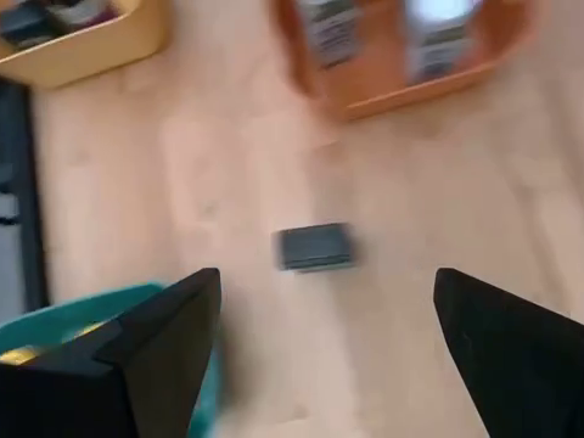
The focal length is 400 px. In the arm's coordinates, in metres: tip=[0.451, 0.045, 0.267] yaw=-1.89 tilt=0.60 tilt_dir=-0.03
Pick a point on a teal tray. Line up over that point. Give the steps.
Teal tray: pixel (46, 327)
Spot straight below the gripper: (359, 306)
Error right in the image ≈ -0.286 m
Error up in the image ≈ -0.020 m
Image right, in the arm's axes = (cos(yaw), sin(yaw)) = (cos(-1.89), sin(-1.89)) = (-0.314, -0.949)
Image up, in the arm's axes = (-sin(yaw), cos(yaw)) = (0.949, -0.314)
Move = error right * image right + error up * image up = -0.286 * (-0.314, -0.949) + (-0.020) * (0.949, -0.314) = (0.071, 0.278) m
New position = tip + move = (0.451, 0.045) + (0.071, 0.278) = (0.522, 0.323) m
Length of the move = sqrt(0.071^2 + 0.278^2) = 0.287 m
Already lined up (within 0.02 m)? 0.287 >= 0.02, so no
